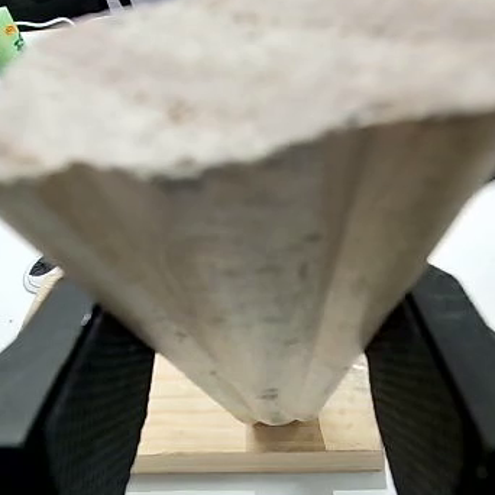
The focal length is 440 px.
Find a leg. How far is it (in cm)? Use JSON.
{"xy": [258, 183], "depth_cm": 4.0}
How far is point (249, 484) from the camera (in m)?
0.203
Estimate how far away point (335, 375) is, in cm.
9.7
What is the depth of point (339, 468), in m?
0.195
